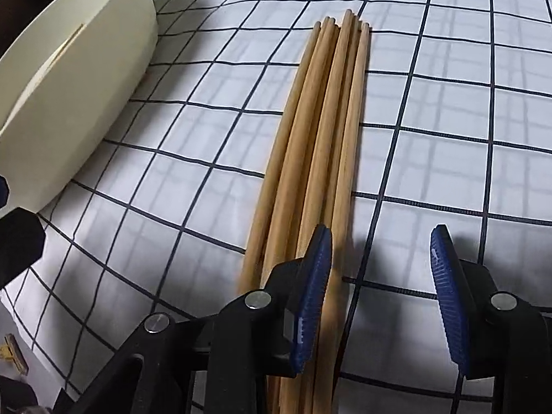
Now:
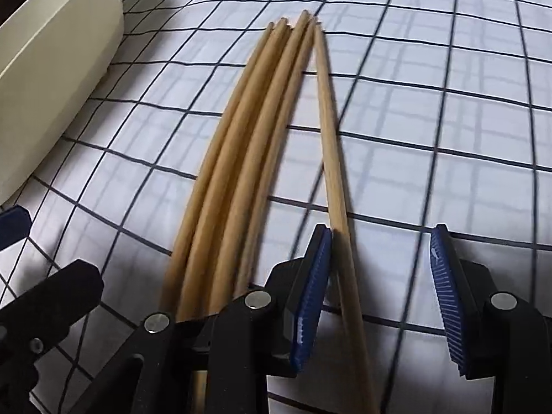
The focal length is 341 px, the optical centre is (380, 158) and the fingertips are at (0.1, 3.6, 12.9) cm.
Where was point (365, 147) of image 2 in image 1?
[427, 141]
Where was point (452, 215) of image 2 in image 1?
[509, 201]
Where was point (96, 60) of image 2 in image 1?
[136, 61]
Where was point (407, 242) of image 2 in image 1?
[472, 227]
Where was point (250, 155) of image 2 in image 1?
[317, 150]
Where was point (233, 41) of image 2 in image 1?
[279, 40]
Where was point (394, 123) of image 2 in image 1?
[450, 118]
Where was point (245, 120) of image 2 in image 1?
[308, 117]
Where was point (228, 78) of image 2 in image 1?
[280, 77]
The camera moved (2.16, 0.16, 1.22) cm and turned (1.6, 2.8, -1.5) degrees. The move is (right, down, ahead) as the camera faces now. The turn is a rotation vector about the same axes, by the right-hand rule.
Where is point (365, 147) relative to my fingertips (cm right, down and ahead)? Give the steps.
In image 1: (427, 141)
Lens distortion: small
Without the rotation = (427, 141) rotated by (-1.6, -2.8, 1.5) degrees = (410, 152)
Disparity in x = 410 - 365 = 45 px
Pixels from centre = 410 - 380 = 30 px
Depth = (focal length * move right - pixels from centre * move ahead) / disparity = (341 * 2.16 - 30 * 1.22) / 45 = (736.56 - 36.6) / 45 = 699.96 / 45 = 15.6 cm
Right of the camera = (x - centre x) * depth / focal length = (365 - 380) * 15.6 / 341 = -0.7 cm
Down from the camera = (y - centre y) * depth / focal length = (147 - 158) * 15.6 / 341 = -0.5 cm
From the fingertips = (right, down, depth) - fingertips = (-0.7, -0.5, 15.6) - (0.1, 3.6, 12.9) = (-0.8, -4.1, 2.7) cm
Is that point where the fingertips would close? no
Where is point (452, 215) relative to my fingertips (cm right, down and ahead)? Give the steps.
In image 1: (509, 201)
Lens distortion: too large to triangulate
Estimated depth: about 13.5 cm
Right of the camera = (x - centre x) * depth / focal length = (452 - 380) * 13.5 / 341 = 2.9 cm
Down from the camera = (y - centre y) * depth / focal length = (215 - 158) * 13.5 / 341 = 2.3 cm
From the fingertips = (right, down, depth) - fingertips = (2.9, 2.3, 13.5) - (0.1, 3.6, 12.9) = (2.8, -1.3, 0.6) cm
Is that point where the fingertips would close? maybe
